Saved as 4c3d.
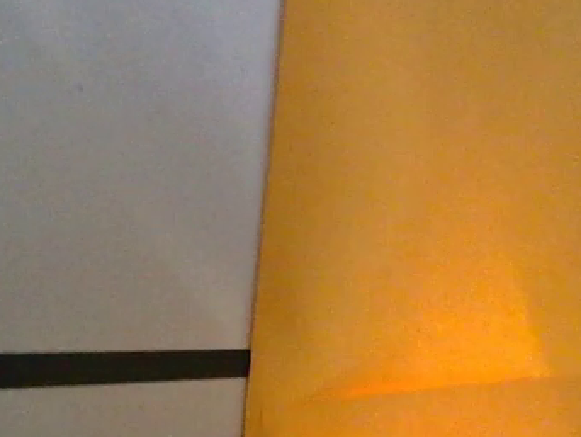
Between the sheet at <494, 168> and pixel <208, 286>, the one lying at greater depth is the sheet at <494, 168>.
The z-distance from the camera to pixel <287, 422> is 0.10 metres.
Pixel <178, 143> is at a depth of 0.08 metres.
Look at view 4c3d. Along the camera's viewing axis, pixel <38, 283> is 0.07 metres out.
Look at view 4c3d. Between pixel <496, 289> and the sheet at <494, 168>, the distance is 0.02 metres.
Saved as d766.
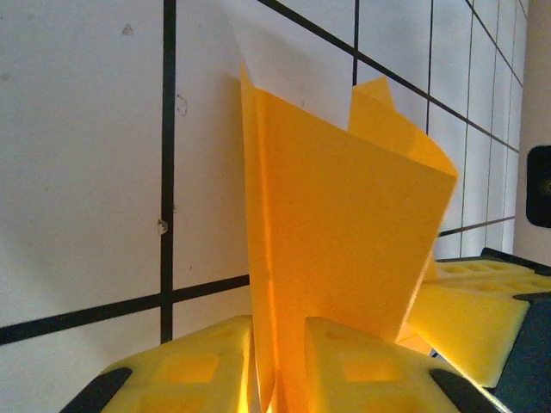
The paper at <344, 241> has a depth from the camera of 0.09 metres.
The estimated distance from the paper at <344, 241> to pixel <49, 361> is 0.08 metres.
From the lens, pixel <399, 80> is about 0.20 metres away.
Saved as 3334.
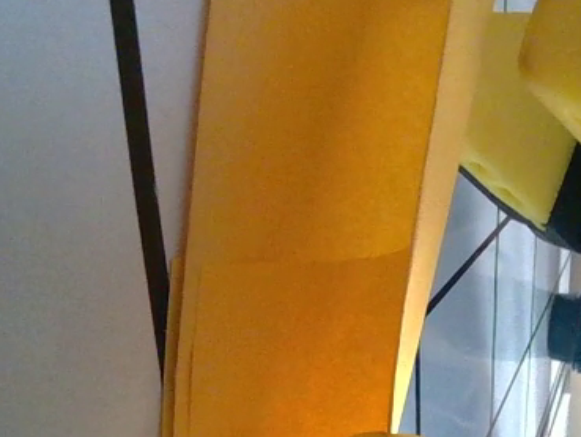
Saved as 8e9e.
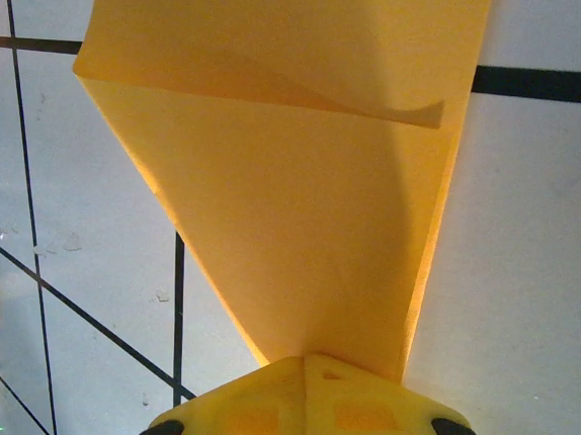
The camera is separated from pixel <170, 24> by 0.10 metres.
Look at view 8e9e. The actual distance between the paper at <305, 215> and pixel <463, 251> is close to 0.03 metres.
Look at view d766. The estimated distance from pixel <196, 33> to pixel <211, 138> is 0.03 metres.
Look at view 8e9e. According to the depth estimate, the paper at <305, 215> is 0.08 metres from the camera.
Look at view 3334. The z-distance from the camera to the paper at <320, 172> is 0.09 metres.
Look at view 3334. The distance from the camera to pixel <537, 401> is 0.42 metres.
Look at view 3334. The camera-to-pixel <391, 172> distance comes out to 0.09 metres.
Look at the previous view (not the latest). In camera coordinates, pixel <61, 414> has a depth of 0.08 metres.
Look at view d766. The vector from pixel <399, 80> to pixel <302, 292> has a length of 0.16 metres.
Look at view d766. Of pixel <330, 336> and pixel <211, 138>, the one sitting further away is pixel <211, 138>.
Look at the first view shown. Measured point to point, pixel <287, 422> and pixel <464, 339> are 0.04 metres apart.
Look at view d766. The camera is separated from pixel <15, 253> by 0.07 metres.
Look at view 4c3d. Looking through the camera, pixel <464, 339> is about 0.12 metres away.
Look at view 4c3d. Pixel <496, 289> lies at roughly 0.12 metres from the camera.
